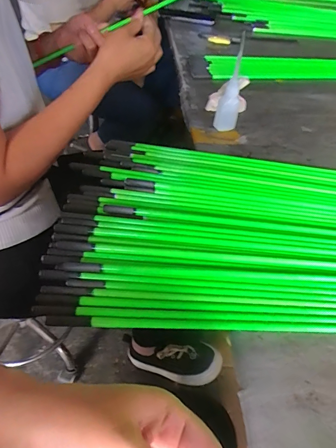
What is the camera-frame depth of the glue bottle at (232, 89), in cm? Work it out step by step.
Edges: (243, 32), (223, 131)
Real size across the line of sight ≈ 16.1 cm
Size in pixels = √((243 − 223)² + (131 − 32)²) = 101 px
Focal length ≈ 340 px
Distance = focal length × real size / size in pixels = 340 × 16.1 / 101 = 54.2 cm
